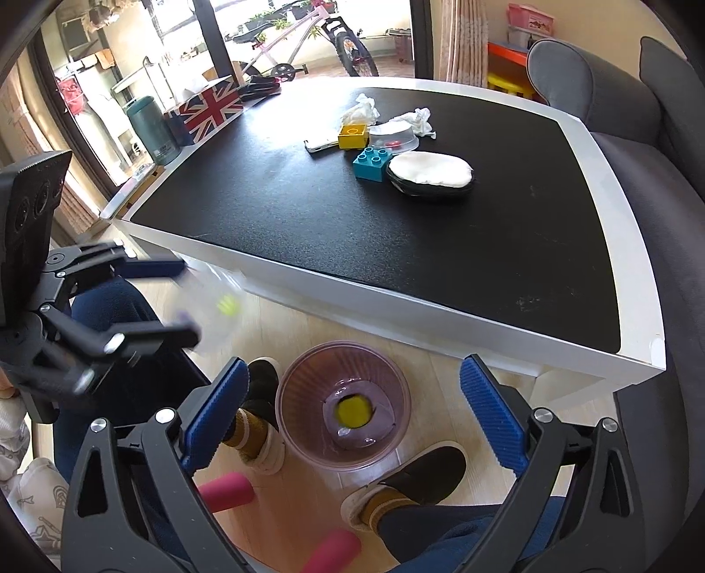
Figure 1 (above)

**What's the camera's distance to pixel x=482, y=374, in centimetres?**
9.3 cm.

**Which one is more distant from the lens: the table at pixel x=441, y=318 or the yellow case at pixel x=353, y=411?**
The yellow case.

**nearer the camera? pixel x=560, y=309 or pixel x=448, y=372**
Pixel x=560, y=309.

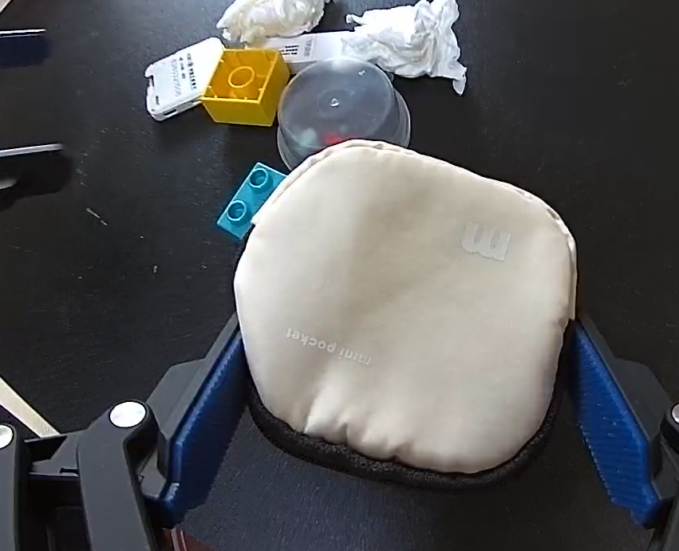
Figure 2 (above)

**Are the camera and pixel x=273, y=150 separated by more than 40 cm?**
No.

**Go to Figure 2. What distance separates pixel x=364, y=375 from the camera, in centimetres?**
10.5 cm.

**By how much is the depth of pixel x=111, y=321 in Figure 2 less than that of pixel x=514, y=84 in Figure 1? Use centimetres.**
66.8 cm.

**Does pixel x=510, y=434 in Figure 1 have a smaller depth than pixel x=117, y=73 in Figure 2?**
Yes.

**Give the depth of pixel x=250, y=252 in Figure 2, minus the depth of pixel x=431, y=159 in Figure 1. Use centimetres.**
-12.4 cm.

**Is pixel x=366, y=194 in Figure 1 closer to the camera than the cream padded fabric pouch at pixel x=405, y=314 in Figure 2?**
No.

